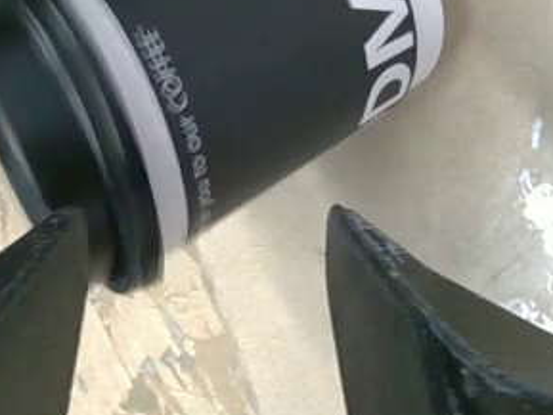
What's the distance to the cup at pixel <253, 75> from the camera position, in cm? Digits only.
17.1
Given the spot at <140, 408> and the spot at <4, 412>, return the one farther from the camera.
spot at <140, 408>
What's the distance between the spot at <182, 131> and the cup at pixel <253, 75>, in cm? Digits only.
2.3
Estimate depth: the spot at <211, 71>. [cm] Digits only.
16.5
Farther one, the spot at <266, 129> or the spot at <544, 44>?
spot at <544, 44>
